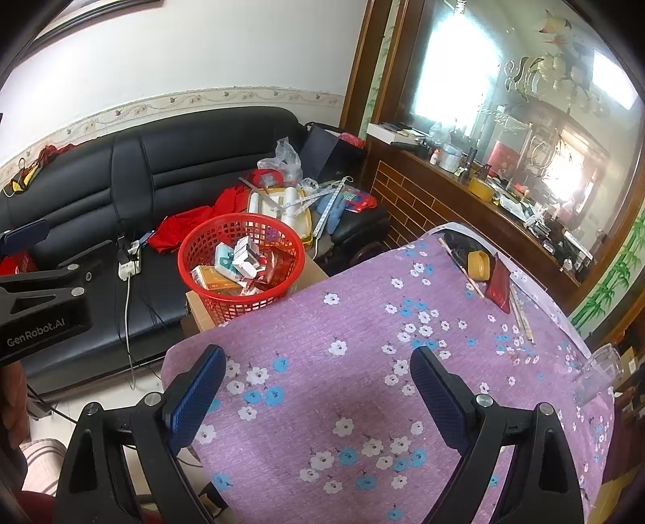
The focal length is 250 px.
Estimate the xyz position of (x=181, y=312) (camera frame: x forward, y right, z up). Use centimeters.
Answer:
(70.7, -44.2, -10.9)

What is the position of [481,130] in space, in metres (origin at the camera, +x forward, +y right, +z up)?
(0.877, 0.825, 0.747)

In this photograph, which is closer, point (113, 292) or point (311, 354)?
point (311, 354)

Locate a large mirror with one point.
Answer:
(524, 101)

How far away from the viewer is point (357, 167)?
124.6 cm

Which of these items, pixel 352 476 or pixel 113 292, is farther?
pixel 113 292

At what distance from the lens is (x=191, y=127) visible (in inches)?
34.01

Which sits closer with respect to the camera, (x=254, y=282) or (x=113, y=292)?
(x=254, y=282)

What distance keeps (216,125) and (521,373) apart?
1.382 meters

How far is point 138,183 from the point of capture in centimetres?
80.0

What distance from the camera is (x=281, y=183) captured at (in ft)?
3.365

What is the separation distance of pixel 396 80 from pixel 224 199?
41.68 inches

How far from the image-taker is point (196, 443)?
0.199 meters

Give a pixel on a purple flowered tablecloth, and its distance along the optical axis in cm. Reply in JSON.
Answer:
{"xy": [363, 383], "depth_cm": 29.6}

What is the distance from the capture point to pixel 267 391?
10.48 inches

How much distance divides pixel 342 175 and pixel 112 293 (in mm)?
1200

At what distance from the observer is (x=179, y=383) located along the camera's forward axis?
0.251 ft

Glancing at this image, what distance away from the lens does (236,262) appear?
39.2 cm

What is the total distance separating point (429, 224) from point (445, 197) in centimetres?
14.8
